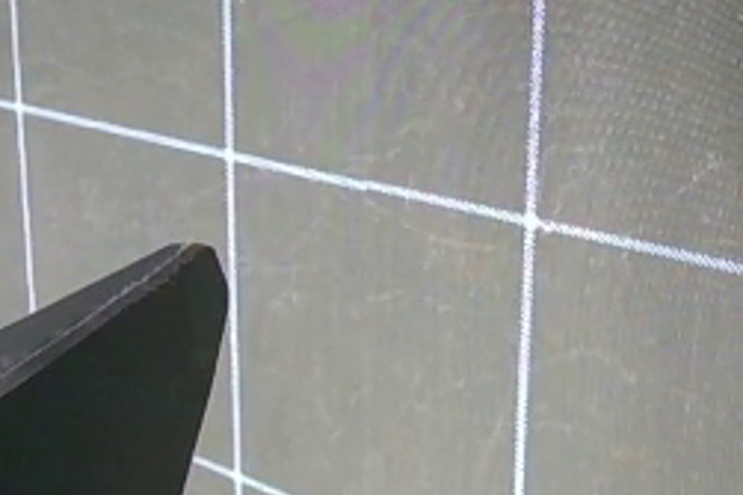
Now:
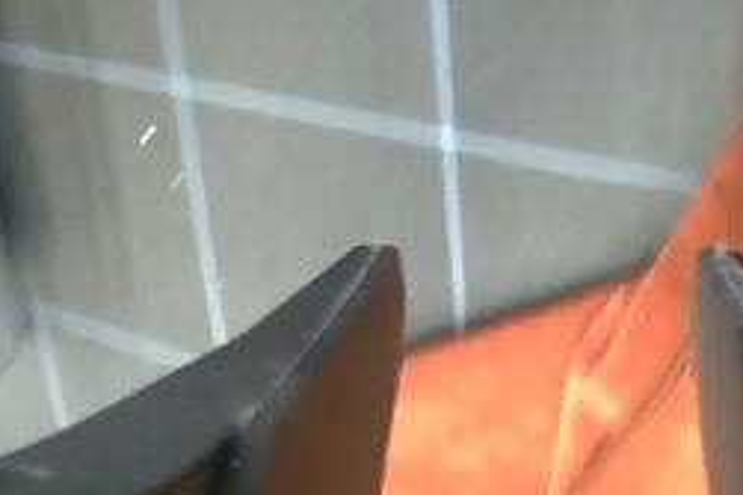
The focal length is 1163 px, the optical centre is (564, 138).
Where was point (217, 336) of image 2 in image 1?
[15, 57]
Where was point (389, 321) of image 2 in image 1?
on the gripper
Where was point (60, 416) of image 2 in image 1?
out of view
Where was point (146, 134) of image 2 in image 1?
out of view
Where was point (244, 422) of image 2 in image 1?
on the gripper
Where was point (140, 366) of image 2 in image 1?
out of view
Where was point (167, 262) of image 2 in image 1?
out of view
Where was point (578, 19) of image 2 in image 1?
out of view
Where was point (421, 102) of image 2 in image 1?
out of view
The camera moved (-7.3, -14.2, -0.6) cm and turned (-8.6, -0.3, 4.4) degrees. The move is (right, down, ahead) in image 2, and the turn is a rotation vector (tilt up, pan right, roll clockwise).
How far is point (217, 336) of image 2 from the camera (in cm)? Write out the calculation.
In image 1: (15, 57)
Lens distortion: small
With the camera's turn undone = (15, 57) rotated by (8.6, 0.3, -4.4) degrees = (0, -78)
Shift in y = -78 - 336 = -414 px
Pixels from centre = -78 - 138 = -216 px
Depth = (focal length * move down - pixels from centre * move ahead) / shift = (1163 * (-14.2) - (-216) * (-0.6)) / (-414) = (-16514.6 - 129.6) / (-414) = -16644.2 / (-414) = 40.2 cm
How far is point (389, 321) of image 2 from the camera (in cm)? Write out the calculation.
In image 1: it moves with the camera, so can't triangulate
Depth ≈ 13.9 cm
